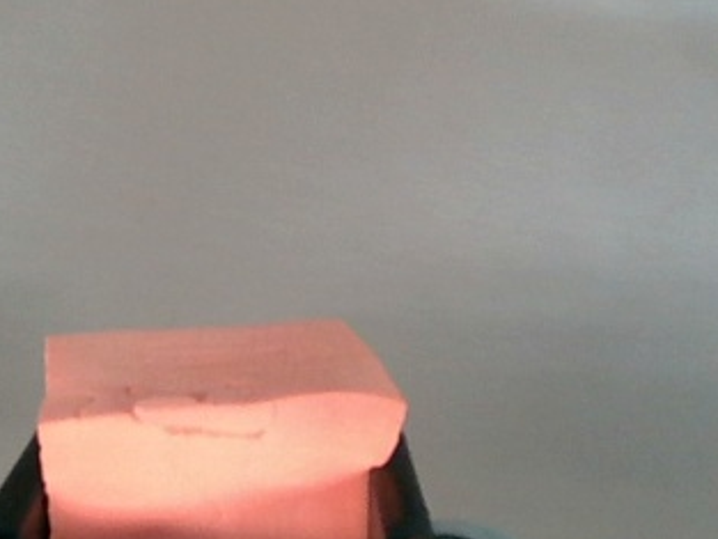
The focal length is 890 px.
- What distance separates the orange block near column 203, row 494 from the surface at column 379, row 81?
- 32.7 cm
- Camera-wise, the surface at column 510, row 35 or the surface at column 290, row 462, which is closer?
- the surface at column 290, row 462
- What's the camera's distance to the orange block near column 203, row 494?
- 14.4 cm
